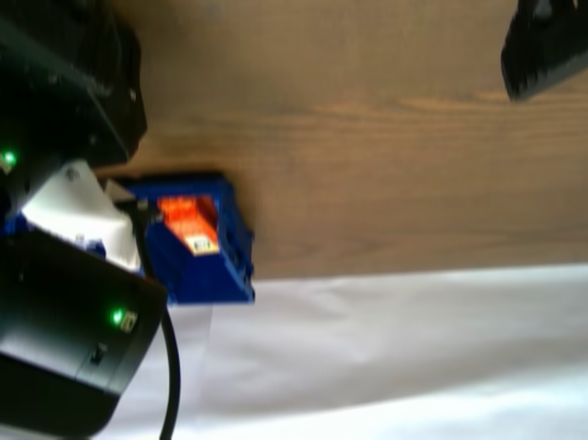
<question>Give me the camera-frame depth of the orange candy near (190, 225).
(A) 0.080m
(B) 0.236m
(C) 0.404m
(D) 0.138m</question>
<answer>C</answer>
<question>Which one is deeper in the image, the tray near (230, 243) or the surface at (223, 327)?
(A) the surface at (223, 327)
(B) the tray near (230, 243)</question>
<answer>A</answer>
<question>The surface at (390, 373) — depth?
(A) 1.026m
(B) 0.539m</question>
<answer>B</answer>
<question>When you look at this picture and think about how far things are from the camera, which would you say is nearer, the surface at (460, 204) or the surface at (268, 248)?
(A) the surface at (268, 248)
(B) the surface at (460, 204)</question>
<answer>B</answer>
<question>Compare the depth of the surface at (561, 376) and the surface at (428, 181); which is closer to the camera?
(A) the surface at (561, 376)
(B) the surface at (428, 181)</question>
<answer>B</answer>
